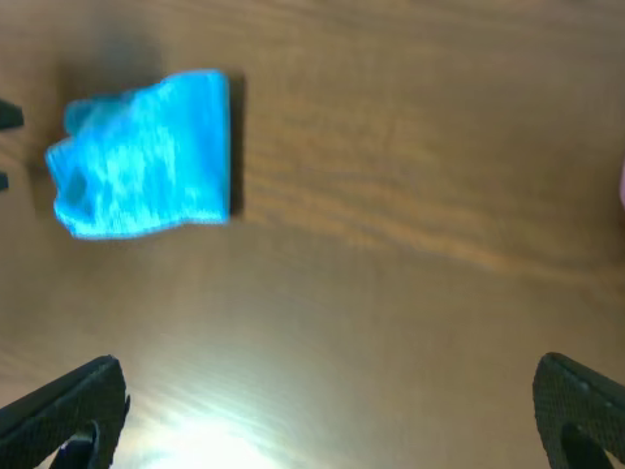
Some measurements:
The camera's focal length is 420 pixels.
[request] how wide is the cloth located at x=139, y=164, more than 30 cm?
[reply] no
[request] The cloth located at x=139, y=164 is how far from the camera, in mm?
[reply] Around 351 mm.
